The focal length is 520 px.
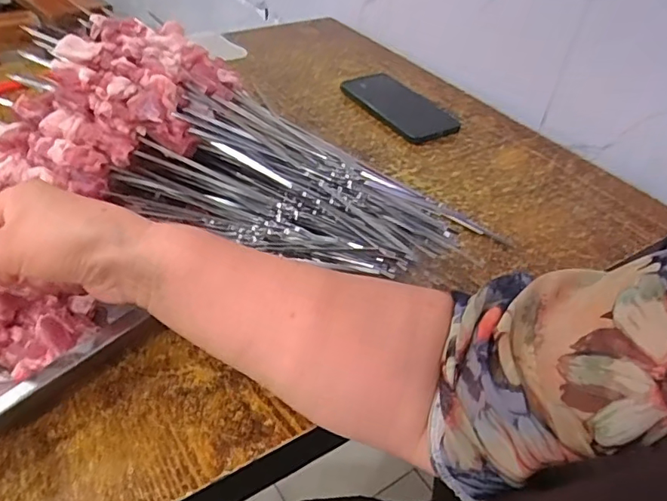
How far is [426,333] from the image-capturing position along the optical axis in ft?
0.99

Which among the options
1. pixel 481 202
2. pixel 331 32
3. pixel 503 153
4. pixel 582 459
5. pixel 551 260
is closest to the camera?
pixel 582 459

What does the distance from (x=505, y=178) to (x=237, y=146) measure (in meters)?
0.30

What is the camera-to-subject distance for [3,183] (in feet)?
1.40

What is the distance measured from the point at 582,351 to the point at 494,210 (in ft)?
0.98

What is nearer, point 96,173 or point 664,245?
point 96,173

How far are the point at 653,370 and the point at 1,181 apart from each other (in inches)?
18.43

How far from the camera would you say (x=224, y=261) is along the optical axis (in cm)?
30.0

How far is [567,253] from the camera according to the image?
1.589 ft

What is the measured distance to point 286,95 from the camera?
70.4 centimetres

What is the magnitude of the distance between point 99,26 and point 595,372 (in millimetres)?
451

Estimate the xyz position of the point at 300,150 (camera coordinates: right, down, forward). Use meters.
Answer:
(-0.026, -0.080, 0.417)

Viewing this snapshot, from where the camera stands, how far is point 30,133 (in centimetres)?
42.3

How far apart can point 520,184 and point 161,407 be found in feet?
1.39

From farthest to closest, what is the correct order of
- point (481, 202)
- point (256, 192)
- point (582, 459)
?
1. point (481, 202)
2. point (256, 192)
3. point (582, 459)

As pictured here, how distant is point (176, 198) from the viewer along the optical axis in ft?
1.38

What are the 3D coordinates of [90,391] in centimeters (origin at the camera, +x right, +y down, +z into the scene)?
(-16.3, 9.5, 34.9)

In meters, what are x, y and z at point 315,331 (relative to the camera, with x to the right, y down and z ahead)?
(-0.011, 0.046, 0.297)

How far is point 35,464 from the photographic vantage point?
31.1 cm

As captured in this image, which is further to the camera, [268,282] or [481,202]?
[481,202]

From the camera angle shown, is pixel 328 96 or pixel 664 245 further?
pixel 328 96

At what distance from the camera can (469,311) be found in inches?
11.70

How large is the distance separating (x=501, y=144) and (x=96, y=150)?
45.0 centimetres
